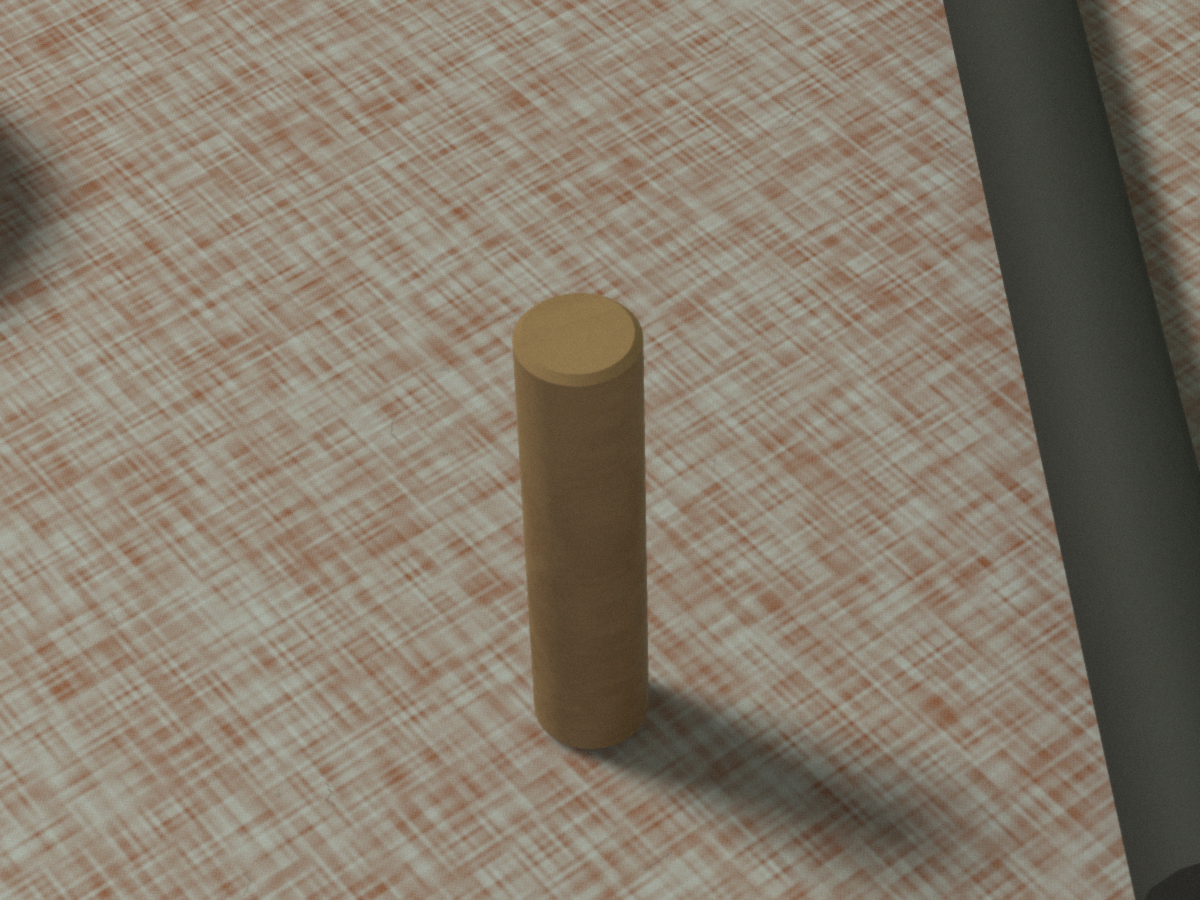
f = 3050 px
- So how far away from us is the cylinder near column 584, row 515 in this picture?
A) 94 centimetres
B) 44 centimetres
- B)
- In this picture, how far from the camera is the spot at pixel column 1066, row 118?
A) 108 centimetres
B) 427 centimetres
C) 214 centimetres
D) 54 centimetres
- D)
- What distance is the spot at pixel column 413, row 244 from the camera at?
A) 83 centimetres
B) 123 centimetres
C) 38 centimetres
D) 56 centimetres
- D)
- What depth does the camera see the spot at pixel column 1100, row 531 at?
A) 48 centimetres
B) 29 centimetres
- A)
- Find the distance between the spot at pixel column 725, row 457 and the camera.
A) 202 centimetres
B) 103 centimetres
C) 26 centimetres
D) 52 centimetres
- D)
- Estimate the distance between the camera and the spot at pixel column 99, row 731.
A) 95 centimetres
B) 187 centimetres
C) 48 centimetres
- C)
